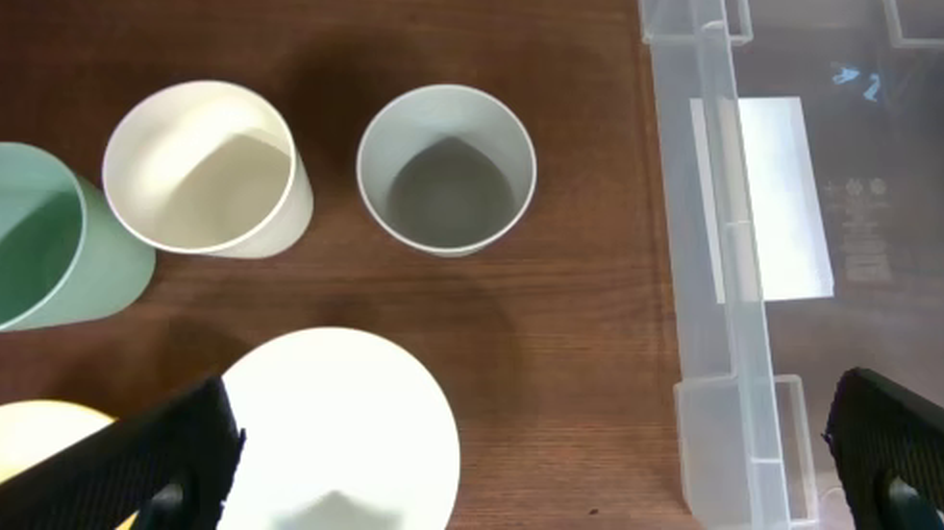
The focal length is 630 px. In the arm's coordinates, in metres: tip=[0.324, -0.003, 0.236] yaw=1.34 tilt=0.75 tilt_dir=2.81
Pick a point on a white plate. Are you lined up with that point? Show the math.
White plate: pixel (352, 456)
Spot straight below the gripper: (492, 382)
Gap right in the picture ≈ -0.069 m
Gap up in the picture ≈ -0.036 m
Picture right, in the arm's axes = (cos(yaw), sin(yaw)) = (cos(1.34), sin(1.34)) = (0.229, 0.973)
Picture up, in the arm's axes = (-sin(yaw), cos(yaw)) = (-0.973, 0.229)
Move = gap right × picture right + gap up × picture up = -0.069 × (0.229, 0.973) + (-0.036) × (-0.973, 0.229) = (0.019, -0.075) m
New position = tip + move = (0.324, -0.003) + (0.019, -0.075) = (0.343, -0.078) m
Length of the move = √(0.019² + (-0.075)²) = 0.077 m
Lined up (within 0.02 m)? 0.077 ≥ 0.02, so no
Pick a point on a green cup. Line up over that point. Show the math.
Green cup: pixel (35, 264)
Spot straight below the gripper: (492, 382)
Gap right in the picture ≈ -0.232 m
Gap up in the picture ≈ 0.054 m
Picture right, in the arm's axes = (cos(yaw), sin(yaw)) = (cos(1.34), sin(1.34)) = (0.229, 0.973)
Picture up, in the arm's axes = (-sin(yaw), cos(yaw)) = (-0.973, 0.229)
Move = gap right × picture right + gap up × picture up = -0.232 × (0.229, 0.973) + 0.054 × (-0.973, 0.229) = (-0.106, -0.213) m
New position = tip + move = (0.324, -0.003) + (-0.106, -0.213) = (0.218, -0.216) m
Length of the move = √((-0.106)² + (-0.213)²) = 0.238 m
Lined up before moving (within 0.02 m)? 0.238 ≥ 0.02, so no
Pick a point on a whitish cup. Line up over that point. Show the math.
Whitish cup: pixel (206, 187)
Spot straight below the gripper: (492, 382)
Gap right in the picture ≈ -0.153 m
Gap up in the picture ≈ 0.097 m
Picture right, in the arm's axes = (cos(yaw), sin(yaw)) = (cos(1.34), sin(1.34)) = (0.229, 0.973)
Picture up, in the arm's axes = (-sin(yaw), cos(yaw)) = (-0.973, 0.229)
Move = gap right × picture right + gap up × picture up = -0.153 × (0.229, 0.973) + 0.097 × (-0.973, 0.229) = (-0.129, -0.127) m
New position = tip + move = (0.324, -0.003) + (-0.129, -0.127) = (0.195, -0.130) m
Length of the move = √((-0.129)² + (-0.127)²) = 0.181 m
Lined up before moving (within 0.02 m)? 0.181 ≥ 0.02, so no
